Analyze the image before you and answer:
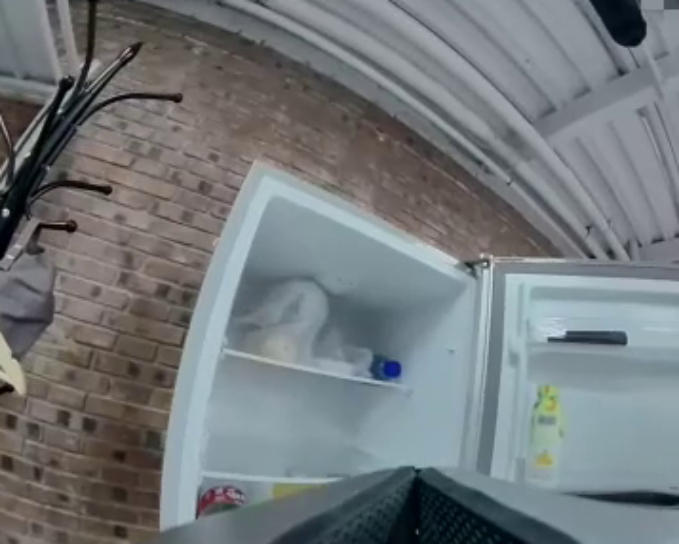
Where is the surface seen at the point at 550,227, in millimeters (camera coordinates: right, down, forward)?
(1473, -390, 1722)

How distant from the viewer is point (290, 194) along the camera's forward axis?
455 mm

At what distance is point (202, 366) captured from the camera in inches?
13.36

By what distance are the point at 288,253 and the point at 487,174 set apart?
148.1 cm

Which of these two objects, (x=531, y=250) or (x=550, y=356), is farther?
(x=531, y=250)

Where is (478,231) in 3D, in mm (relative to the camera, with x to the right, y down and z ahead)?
(761, -255, 1501)

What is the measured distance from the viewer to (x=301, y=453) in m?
0.718

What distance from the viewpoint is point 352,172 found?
1.238 m

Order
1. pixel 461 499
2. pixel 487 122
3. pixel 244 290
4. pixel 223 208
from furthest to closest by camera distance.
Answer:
pixel 487 122 > pixel 223 208 > pixel 244 290 > pixel 461 499

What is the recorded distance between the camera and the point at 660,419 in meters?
0.218

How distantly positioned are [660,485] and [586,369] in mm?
231

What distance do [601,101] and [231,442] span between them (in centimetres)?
220.3

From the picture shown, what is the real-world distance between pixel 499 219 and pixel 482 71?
2.867 ft

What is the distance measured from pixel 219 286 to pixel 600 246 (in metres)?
2.529

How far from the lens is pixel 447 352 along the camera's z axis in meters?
0.546

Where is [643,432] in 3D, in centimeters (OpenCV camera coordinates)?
(44.2, 22.4, 22.6)

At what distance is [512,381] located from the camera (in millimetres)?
390

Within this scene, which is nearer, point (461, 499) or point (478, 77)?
point (461, 499)

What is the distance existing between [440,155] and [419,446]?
1495mm

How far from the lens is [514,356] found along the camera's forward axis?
40.2 cm

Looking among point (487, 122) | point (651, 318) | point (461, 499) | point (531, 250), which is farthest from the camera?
point (531, 250)

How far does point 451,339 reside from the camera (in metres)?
0.550

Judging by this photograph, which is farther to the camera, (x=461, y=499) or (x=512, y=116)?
(x=512, y=116)
